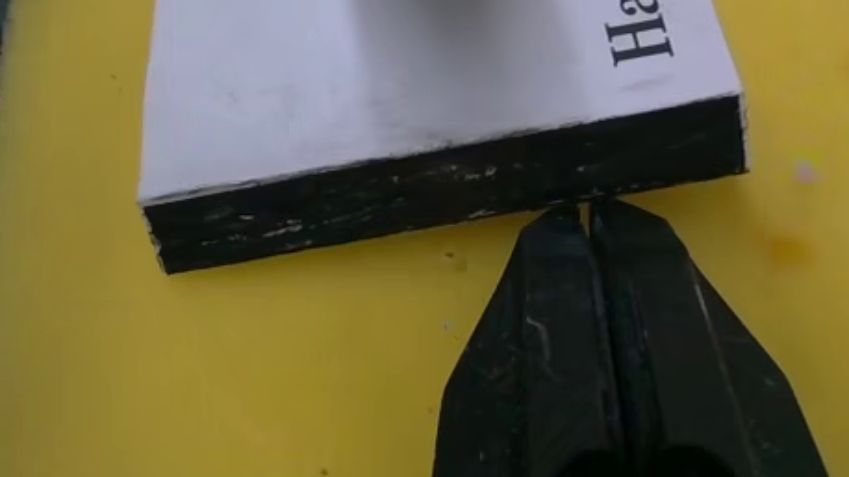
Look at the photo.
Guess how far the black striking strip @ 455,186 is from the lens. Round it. 10 cm
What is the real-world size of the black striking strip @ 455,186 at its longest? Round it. 8 cm
